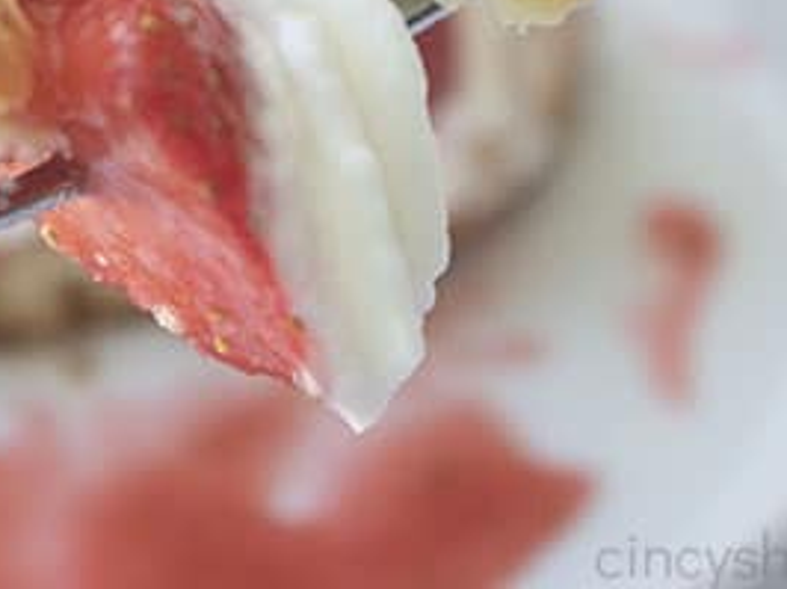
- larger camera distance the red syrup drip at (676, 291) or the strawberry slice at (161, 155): The red syrup drip
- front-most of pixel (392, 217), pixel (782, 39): Pixel (392, 217)
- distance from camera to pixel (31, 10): 25.8 cm
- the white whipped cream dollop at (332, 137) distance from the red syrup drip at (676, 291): 12.3 cm
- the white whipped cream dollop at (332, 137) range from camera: 26.2 cm
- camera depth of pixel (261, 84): 26.0 cm
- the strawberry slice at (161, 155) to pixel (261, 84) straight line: 1.2 cm
